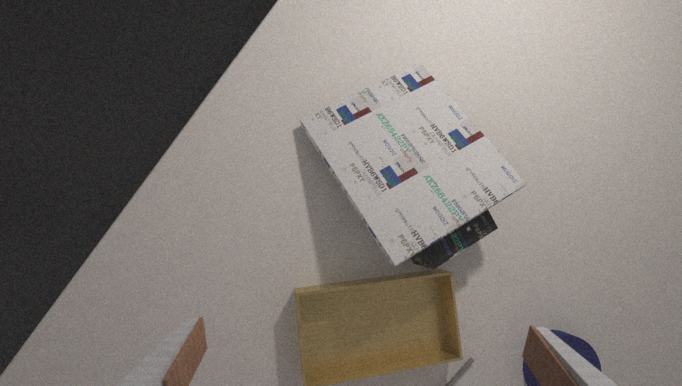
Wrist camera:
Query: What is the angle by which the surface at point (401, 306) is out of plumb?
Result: 90 deg
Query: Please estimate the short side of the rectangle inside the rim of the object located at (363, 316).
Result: 7 cm
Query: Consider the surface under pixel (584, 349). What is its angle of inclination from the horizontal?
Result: 0 deg
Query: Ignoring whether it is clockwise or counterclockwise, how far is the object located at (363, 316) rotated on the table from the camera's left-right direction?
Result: 6 deg
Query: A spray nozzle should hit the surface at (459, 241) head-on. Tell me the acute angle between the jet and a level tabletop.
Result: 90 deg
